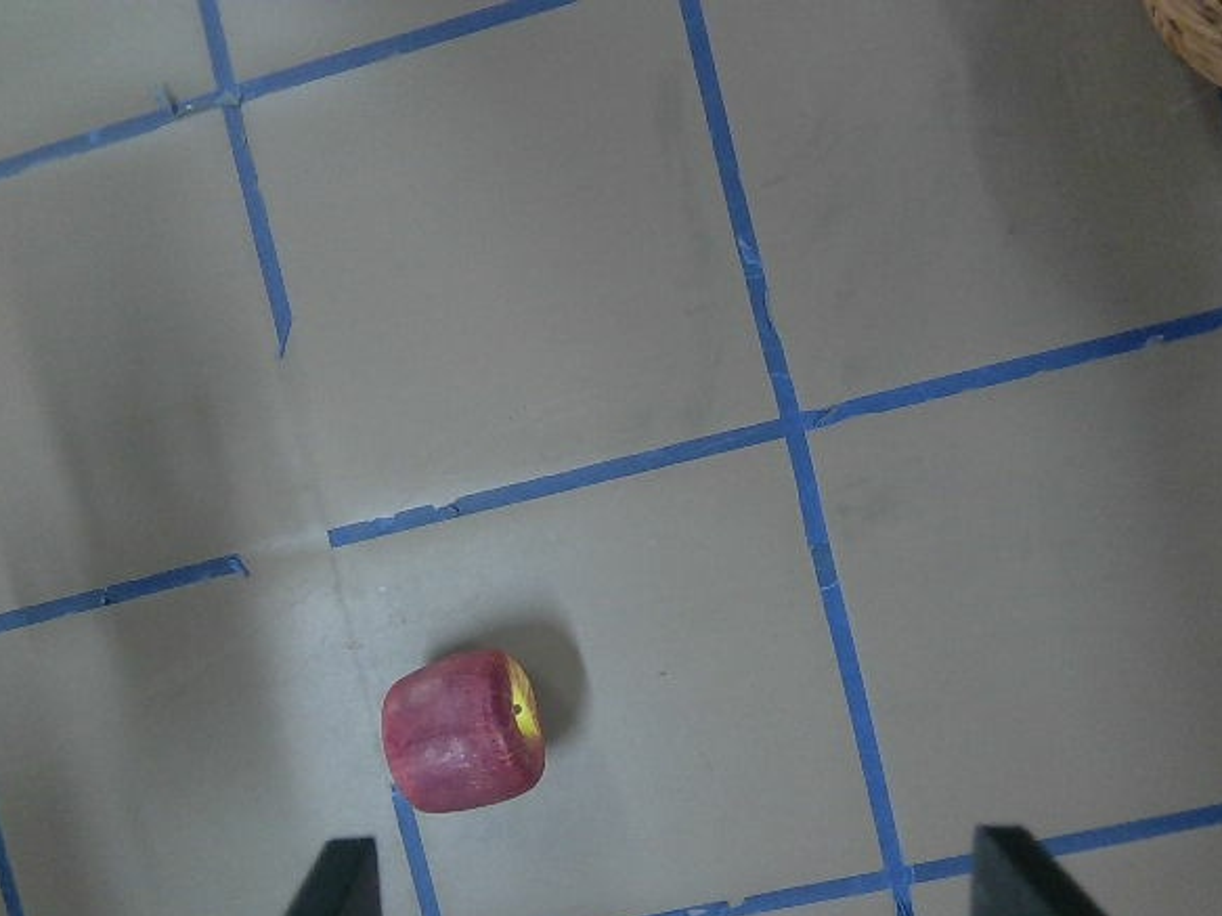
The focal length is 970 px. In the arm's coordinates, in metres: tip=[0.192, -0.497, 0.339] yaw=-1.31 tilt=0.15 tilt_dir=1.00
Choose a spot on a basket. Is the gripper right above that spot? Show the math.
Basket: pixel (1214, 36)
Where the gripper would land: (693, 616)
Gap right in the image ≈ 0.217 m
Gap up in the image ≈ 0.244 m
Image right, in the arm's axes = (cos(yaw), sin(yaw)) = (cos(-1.31), sin(-1.31)) = (0.258, -0.966)
Image up, in the arm's axes = (-sin(yaw), cos(yaw)) = (0.966, 0.258)
Move = gap right × image right + gap up × image up = 0.217 × (0.258, -0.966) + 0.244 × (0.966, 0.258) = (0.292, -0.147) m
Target = tip + move = (0.192, -0.497) + (0.292, -0.147) = (0.484, -0.644) m
Length of the move = √(0.292² + (-0.147)²) = 0.327 m
Lined up (within 0.02 m)? 0.327 ≥ 0.02, so no
